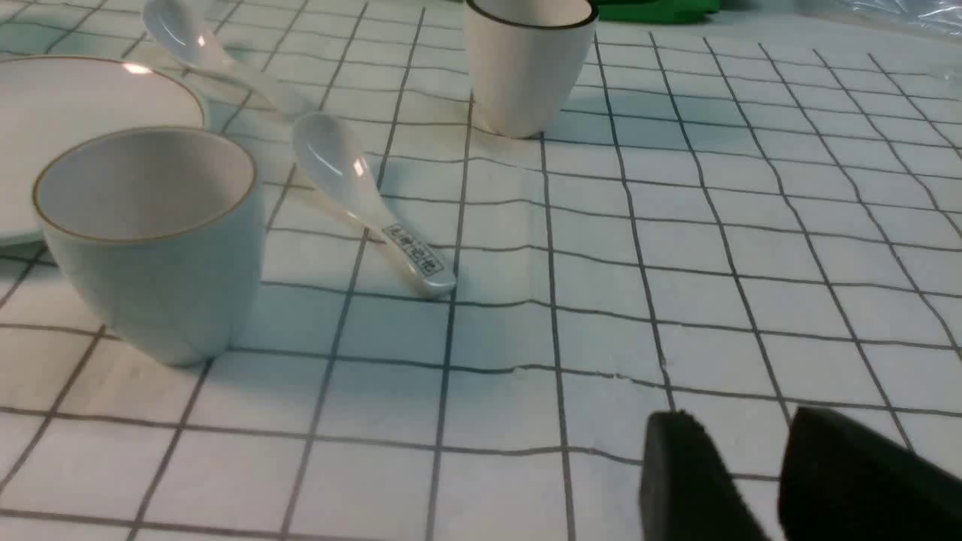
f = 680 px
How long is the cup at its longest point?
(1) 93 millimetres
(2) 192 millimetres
1
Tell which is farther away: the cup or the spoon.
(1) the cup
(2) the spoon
2
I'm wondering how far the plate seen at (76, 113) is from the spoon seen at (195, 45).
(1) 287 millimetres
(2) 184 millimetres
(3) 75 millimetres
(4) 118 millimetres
4
